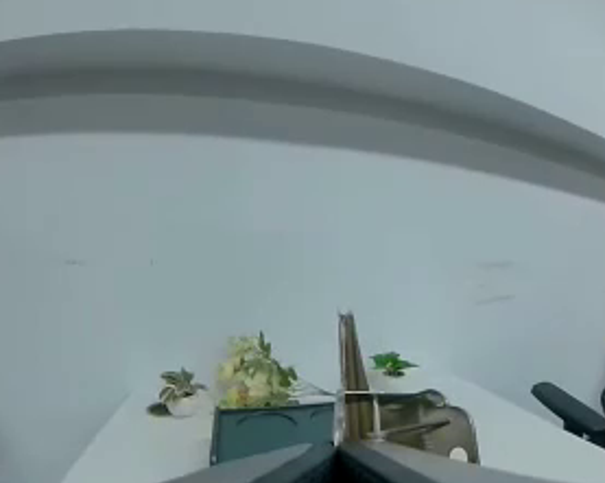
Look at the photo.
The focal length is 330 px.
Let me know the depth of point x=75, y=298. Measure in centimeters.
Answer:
63.1 centimeters.
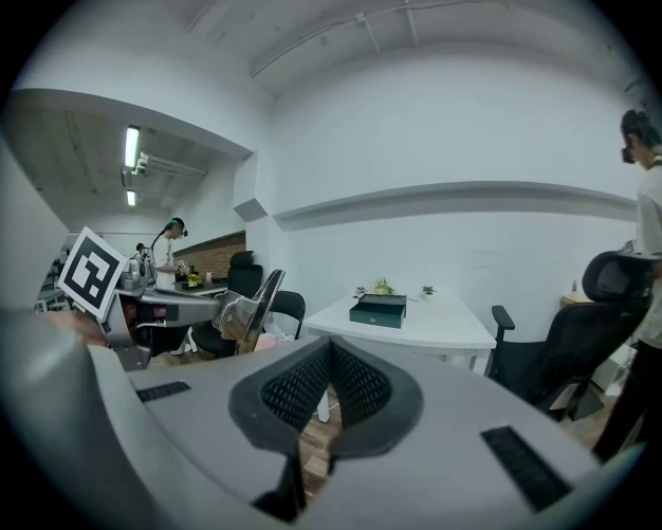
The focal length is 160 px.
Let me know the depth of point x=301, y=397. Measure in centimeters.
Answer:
7.4 centimeters.
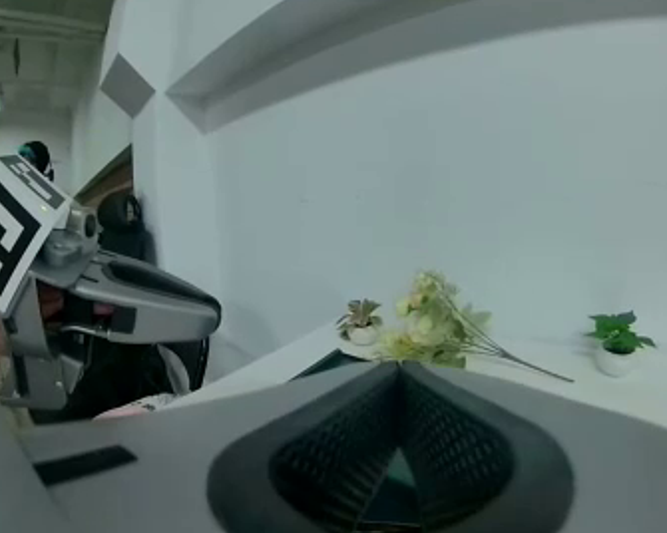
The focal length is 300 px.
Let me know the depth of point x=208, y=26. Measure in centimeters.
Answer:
70.8 centimeters.
